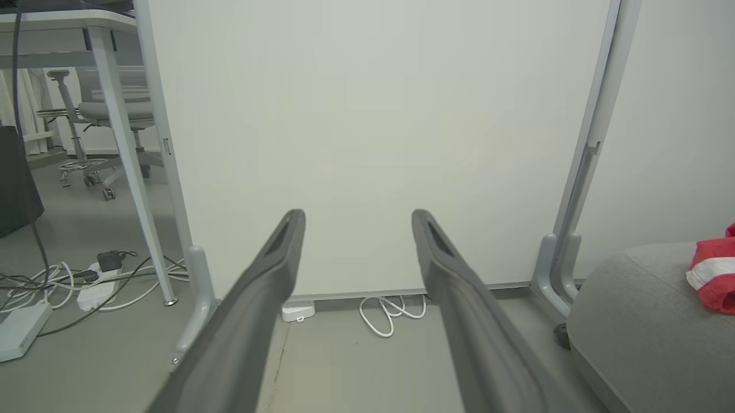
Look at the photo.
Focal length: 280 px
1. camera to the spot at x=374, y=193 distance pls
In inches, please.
27.4 inches
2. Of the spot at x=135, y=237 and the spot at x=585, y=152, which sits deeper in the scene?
The spot at x=135, y=237
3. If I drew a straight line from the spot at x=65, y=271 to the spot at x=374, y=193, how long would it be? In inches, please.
43.9 inches
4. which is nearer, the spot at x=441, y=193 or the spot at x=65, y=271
The spot at x=441, y=193
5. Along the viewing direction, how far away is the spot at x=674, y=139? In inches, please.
28.4 inches
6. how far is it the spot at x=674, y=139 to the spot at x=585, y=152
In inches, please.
10.4 inches
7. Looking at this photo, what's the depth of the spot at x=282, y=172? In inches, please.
25.8 inches
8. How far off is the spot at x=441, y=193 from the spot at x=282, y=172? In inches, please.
15.5 inches
